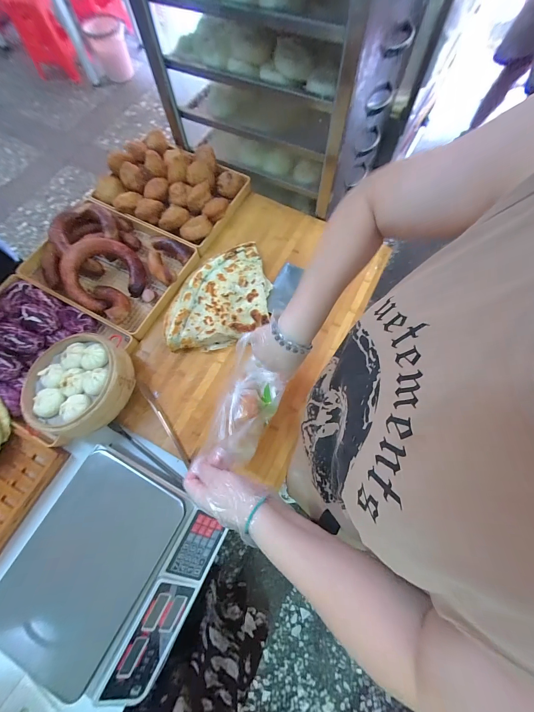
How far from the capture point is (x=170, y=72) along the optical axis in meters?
0.710

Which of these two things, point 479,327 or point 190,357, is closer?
point 479,327

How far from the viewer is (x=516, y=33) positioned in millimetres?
1271

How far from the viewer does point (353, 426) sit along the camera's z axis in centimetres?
25.2

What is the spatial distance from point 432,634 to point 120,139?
3038mm

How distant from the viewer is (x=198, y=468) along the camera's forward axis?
38.9cm

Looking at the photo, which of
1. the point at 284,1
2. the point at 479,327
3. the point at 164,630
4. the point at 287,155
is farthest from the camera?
the point at 287,155

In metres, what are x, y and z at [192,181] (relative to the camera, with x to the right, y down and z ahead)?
(-0.223, -0.525, 0.807)

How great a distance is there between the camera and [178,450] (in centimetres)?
62.0

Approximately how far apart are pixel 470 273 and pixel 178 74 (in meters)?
0.928

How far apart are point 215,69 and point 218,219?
32.2 cm

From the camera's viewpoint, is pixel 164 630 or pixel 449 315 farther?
pixel 164 630

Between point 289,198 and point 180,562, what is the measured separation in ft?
3.335

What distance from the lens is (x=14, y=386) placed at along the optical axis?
617mm

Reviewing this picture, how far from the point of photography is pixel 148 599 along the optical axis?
1.581 feet

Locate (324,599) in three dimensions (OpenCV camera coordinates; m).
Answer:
(0.058, 0.244, 0.269)

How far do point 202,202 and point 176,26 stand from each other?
0.369 meters

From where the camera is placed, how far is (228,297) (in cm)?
70.0

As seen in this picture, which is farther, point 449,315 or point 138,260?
point 138,260

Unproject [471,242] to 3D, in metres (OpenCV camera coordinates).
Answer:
(0.160, -0.088, 0.210)

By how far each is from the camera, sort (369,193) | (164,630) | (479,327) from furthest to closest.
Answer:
(164,630) → (369,193) → (479,327)

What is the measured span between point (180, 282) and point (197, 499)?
1.785 feet

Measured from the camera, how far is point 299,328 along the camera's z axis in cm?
39.3
